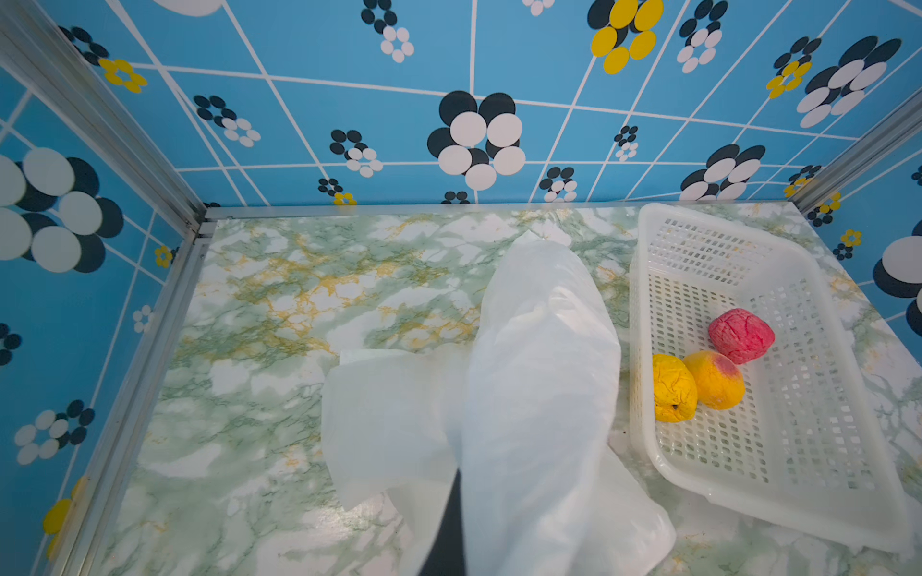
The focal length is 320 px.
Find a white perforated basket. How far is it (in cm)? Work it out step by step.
Pixel: (785, 459)
Opposite edges: (770, 234), (770, 521)
Apparent size = 521 − 234 = 287 px
Actual size ≈ 36.1 cm
Distance = focal length × actual size / apparent size = 320 × 36.1 / 287 = 40.3 cm
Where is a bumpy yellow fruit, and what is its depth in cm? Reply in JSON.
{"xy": [673, 382], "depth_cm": 38.5}
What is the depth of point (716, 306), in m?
0.525
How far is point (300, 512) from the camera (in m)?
0.338
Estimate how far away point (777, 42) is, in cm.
43.9
